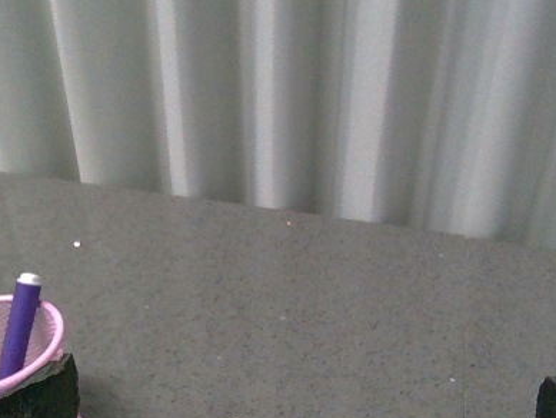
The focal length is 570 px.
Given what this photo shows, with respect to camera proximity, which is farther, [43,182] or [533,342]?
[43,182]

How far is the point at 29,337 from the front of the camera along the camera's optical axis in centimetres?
35.1

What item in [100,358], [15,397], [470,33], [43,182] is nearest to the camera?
[15,397]

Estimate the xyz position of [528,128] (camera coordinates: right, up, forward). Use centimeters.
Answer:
(26.0, 8.3, 60.6)

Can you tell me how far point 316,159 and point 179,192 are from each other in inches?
7.21

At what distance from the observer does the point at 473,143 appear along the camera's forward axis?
0.623 m

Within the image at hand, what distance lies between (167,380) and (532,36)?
0.464 metres

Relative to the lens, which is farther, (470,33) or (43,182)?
(43,182)

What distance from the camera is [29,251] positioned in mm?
600

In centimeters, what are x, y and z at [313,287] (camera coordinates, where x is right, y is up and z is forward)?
(3.4, -7.6, 55.0)

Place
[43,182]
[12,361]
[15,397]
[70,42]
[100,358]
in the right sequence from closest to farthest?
[15,397], [12,361], [100,358], [70,42], [43,182]

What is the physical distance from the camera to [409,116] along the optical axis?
63.1cm

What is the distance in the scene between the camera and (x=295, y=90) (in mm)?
649

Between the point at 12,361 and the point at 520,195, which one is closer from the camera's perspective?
the point at 12,361

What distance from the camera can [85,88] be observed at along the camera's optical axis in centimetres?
70.2

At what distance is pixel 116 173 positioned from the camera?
2.493 feet

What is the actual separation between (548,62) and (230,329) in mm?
406

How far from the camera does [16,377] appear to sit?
29.8 centimetres

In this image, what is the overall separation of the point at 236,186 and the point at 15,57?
0.320m

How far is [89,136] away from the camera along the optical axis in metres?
0.729

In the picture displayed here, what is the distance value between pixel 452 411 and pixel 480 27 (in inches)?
14.91

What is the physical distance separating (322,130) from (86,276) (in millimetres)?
313

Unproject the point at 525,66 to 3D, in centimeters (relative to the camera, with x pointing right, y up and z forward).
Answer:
(24.3, 13.9, 57.8)
